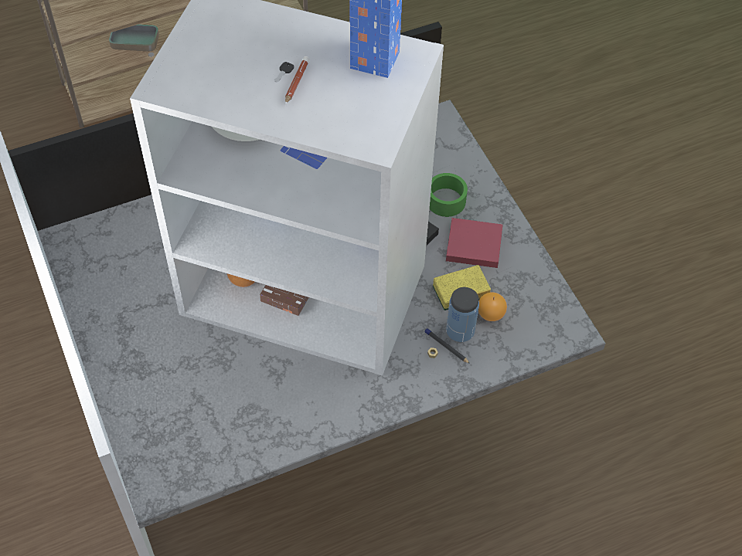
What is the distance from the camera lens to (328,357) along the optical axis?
2.501 metres

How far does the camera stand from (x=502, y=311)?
2.532 m

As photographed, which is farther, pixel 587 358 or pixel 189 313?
pixel 587 358

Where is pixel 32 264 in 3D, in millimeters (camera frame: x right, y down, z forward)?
(-1077, -43, 3729)

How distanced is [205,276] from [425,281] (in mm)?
490

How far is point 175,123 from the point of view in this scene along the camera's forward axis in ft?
7.173

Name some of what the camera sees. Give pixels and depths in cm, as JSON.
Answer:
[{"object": "key", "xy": [284, 70], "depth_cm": 203.8}, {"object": "jar", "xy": [462, 314], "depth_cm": 244.2}]

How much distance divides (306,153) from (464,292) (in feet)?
1.552

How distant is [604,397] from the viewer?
11.425ft

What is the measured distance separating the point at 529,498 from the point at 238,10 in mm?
1751

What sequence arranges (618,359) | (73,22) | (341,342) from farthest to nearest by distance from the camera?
(73,22) → (618,359) → (341,342)

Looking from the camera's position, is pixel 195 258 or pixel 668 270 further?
pixel 668 270

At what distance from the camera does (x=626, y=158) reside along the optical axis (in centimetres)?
400.9

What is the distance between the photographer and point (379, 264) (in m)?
2.155

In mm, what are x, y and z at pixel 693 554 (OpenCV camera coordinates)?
(884, 759, 3208)

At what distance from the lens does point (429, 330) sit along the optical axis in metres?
2.541

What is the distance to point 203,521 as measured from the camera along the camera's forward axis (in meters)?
3.245

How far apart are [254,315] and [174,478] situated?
1.326ft
